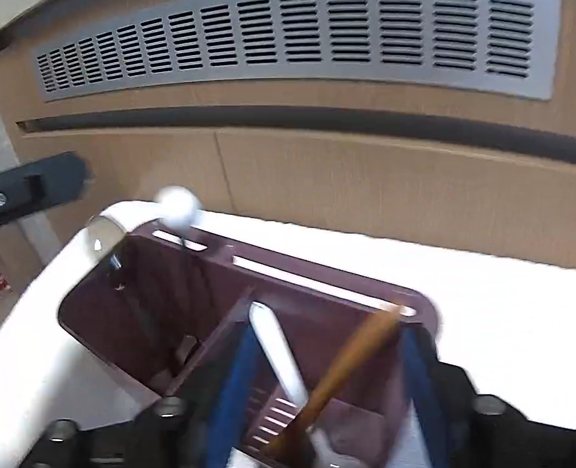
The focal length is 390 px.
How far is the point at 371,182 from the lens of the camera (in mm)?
321

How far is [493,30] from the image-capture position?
7.85 inches

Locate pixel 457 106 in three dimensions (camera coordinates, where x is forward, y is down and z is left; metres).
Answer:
(0.246, -0.091, -0.119)

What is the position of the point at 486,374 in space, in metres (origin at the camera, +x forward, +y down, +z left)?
(0.224, 0.096, -0.132)

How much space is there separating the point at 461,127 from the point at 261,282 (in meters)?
0.192

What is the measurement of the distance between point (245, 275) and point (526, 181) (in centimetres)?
22.2

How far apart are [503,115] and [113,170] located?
0.451 meters

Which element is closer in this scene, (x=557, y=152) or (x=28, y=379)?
(x=557, y=152)

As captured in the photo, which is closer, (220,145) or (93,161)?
(220,145)

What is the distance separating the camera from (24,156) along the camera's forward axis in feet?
1.882

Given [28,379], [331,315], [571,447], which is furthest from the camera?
[28,379]

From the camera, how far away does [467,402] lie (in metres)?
0.073

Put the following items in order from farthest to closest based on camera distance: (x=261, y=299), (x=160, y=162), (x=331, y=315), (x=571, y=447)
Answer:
(x=160, y=162)
(x=261, y=299)
(x=331, y=315)
(x=571, y=447)

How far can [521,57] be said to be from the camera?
202 millimetres

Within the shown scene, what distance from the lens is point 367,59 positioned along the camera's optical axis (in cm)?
25.3

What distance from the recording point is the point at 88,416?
24.5 centimetres

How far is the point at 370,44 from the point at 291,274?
0.173 meters

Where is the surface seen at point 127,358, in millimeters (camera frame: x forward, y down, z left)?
(228, 80, 106)

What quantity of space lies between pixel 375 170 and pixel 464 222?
8.9 cm

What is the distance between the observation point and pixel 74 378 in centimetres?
27.3

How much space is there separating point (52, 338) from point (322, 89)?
328 mm

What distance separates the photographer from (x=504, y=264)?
0.295 m

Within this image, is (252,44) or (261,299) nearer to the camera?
(261,299)
